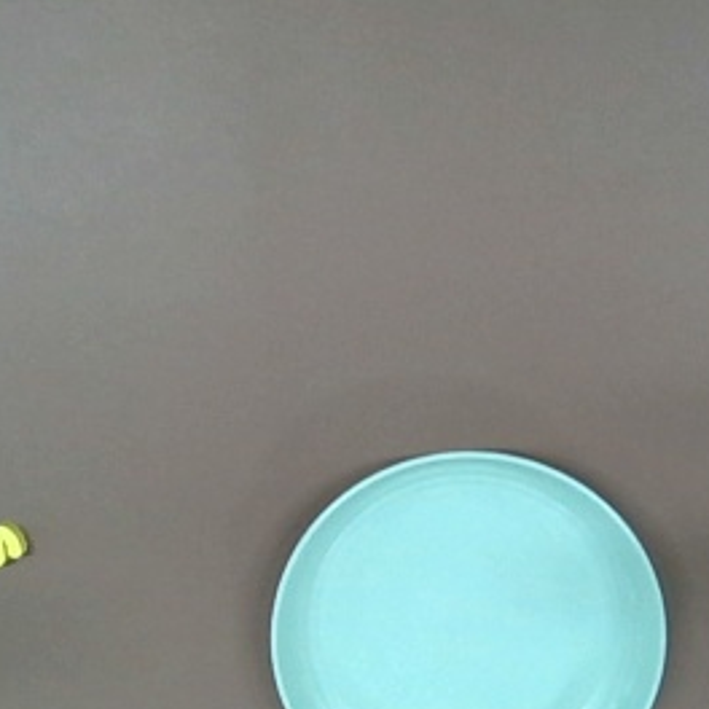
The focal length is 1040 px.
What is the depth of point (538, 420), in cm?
52.1
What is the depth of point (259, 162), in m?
0.499
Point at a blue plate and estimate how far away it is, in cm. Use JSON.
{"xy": [468, 608], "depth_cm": 53.8}
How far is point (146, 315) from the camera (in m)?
0.515
